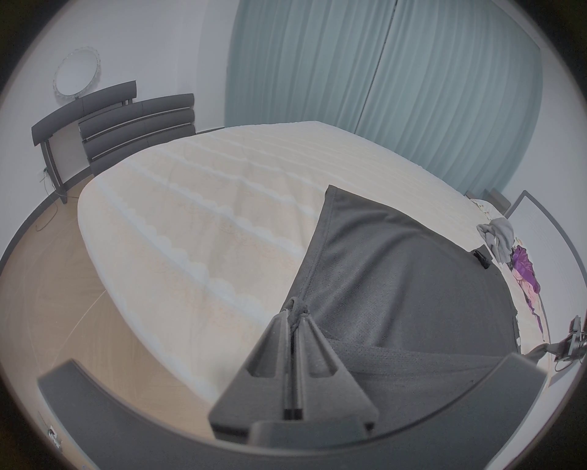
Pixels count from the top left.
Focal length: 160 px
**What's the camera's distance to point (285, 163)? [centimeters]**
32.6 centimeters.

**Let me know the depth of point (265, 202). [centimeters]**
22.0 centimeters.

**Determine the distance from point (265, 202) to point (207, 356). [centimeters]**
19.0 centimeters.

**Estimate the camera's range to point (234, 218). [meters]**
0.187 meters.

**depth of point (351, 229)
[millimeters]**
203 millimeters.

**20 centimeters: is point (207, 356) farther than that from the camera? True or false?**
False.

